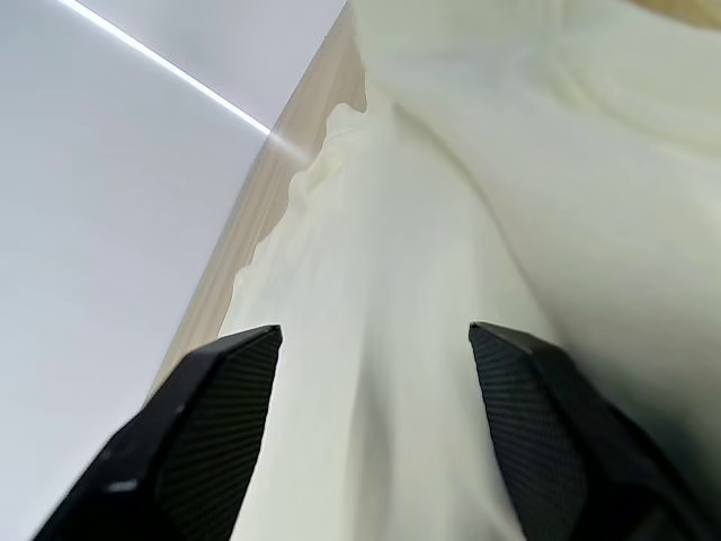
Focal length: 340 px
| the point at (16, 284) range from camera | 19.3 in. |
| the point at (264, 351) z distance from camera | 3.6 in. |
| range to the point at (551, 390) | 2.4 in. |
| the point at (159, 391) vs the point at (15, 292) nearer | The point at (159, 391). |
